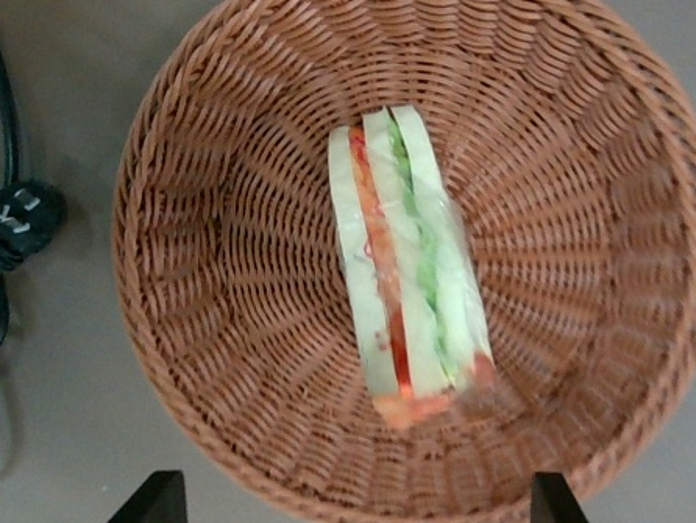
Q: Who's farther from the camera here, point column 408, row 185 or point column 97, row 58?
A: Point column 97, row 58.
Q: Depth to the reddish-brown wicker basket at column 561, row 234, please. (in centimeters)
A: Roughly 30.8 cm.
